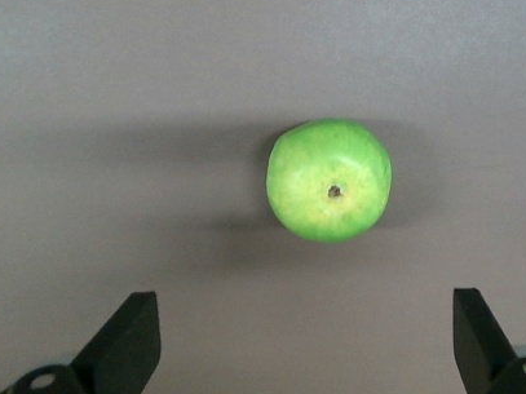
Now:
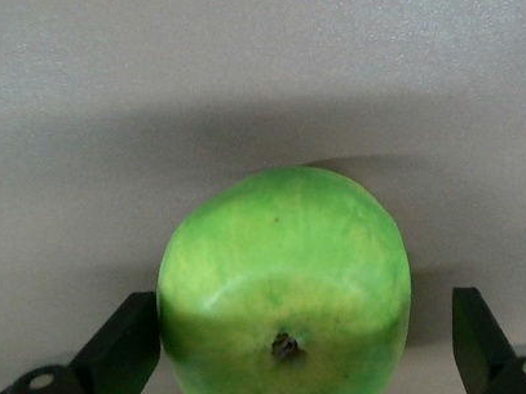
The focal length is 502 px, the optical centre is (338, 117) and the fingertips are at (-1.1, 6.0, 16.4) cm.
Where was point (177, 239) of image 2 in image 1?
[283, 143]
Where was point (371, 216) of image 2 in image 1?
[376, 141]
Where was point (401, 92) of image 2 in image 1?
[393, 86]
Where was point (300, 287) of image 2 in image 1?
[345, 164]
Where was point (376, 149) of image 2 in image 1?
[379, 113]
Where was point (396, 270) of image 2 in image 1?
[386, 166]
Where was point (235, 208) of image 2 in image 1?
[315, 129]
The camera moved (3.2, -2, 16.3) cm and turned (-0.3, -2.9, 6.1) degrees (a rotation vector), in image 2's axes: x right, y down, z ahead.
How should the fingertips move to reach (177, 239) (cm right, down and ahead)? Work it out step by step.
Match in image 1: (283, 143)
Lens distortion: small
Without the rotation = (283, 143) rotated by (0.3, 2.9, -6.1) degrees = (311, 145)
Disparity in x = 311 - 177 = 134 px
Pixels from centre = 311 - 338 = -27 px
Depth = (focal length * move right - pixels from centre * move ahead) / disparity = (502 * 3.2 - (-27) * 16.3) / 134 = (1606.4 - (-440.1)) / 134 = 2046.5 / 134 = 15.3 cm
Right of the camera = (x - centre x) * depth / focal length = (177 - 338) * 15.3 / 502 = -4.9 cm
Down from the camera = (y - centre y) * depth / focal length = (239 - 117) * 15.3 / 502 = 3.7 cm
Offset = (right, down, depth) - fingertips = (-4.9, 3.7, 15.3) - (-1.1, 6.0, 16.4) = (-3.8, -2.3, -1.1) cm
Would the fingertips close on that exact spot? no
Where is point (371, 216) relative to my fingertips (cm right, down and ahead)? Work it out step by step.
Match in image 1: (376, 141)
Lens distortion: small
Without the rotation = (376, 141) rotated by (0.3, 2.9, -6.1) degrees = (404, 133)
Disparity in y = 133 - 216 = -83 px
Pixels from centre = 133 - 117 = 16 px
Depth = (focal length * move down - pixels from centre * move ahead) / disparity = (502 * (-2) - 16 * 16.3) / (-83) = (-1004 - 260.8) / (-83) = -1264.8 / (-83) = 15.2 cm
Right of the camera = (x - centre x) * depth / focal length = (371 - 338) * 15.2 / 502 = 1.0 cm
Down from the camera = (y - centre y) * depth / focal length = (216 - 117) * 15.2 / 502 = 3.0 cm
Offset = (right, down, depth) - fingertips = (1.0, 3.0, 15.2) - (-1.1, 6.0, 16.4) = (2.1, -3.0, -1.2) cm
Would the fingertips close on that exact spot? no
